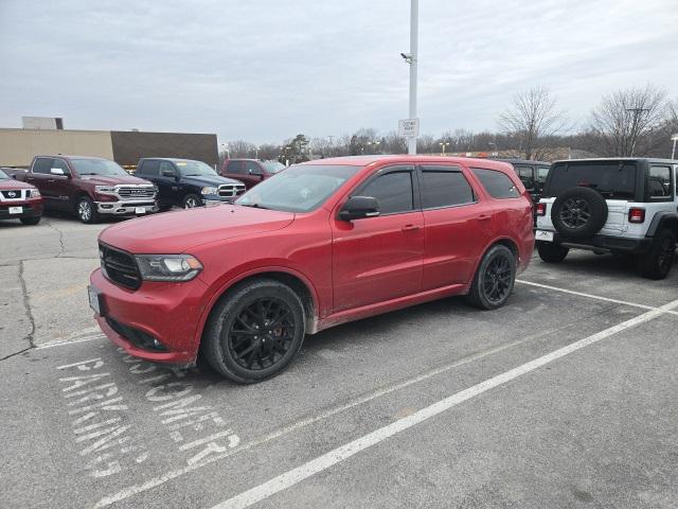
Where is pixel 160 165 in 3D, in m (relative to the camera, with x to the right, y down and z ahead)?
(-5.77, -2.86, 14.75)

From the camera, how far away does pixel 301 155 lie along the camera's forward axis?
61.5m

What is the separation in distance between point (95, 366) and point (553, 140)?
28619 millimetres

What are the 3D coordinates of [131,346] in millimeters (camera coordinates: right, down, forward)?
(-1502, 664, 3307)

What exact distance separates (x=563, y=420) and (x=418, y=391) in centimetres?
97

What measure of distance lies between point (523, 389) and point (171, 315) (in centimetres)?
262

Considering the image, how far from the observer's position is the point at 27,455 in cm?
263

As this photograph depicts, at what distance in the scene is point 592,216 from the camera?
21.9ft

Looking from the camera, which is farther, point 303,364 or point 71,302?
point 71,302

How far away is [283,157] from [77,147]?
2465 cm

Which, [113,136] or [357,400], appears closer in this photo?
[357,400]

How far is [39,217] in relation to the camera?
39.5 feet

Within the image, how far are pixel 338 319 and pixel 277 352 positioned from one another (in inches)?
25.0

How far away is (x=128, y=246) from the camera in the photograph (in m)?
3.28

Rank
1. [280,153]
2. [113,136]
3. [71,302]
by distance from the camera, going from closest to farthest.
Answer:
1. [71,302]
2. [113,136]
3. [280,153]

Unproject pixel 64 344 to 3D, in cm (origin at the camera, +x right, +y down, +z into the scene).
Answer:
(-259, 84, 429)

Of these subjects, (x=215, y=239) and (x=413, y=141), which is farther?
(x=413, y=141)

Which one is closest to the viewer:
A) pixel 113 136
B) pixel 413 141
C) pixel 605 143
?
pixel 413 141

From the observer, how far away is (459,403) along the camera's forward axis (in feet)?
10.5

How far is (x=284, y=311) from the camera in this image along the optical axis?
359 centimetres

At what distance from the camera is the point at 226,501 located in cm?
228

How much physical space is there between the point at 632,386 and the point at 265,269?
2938 millimetres

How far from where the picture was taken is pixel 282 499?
2305 mm
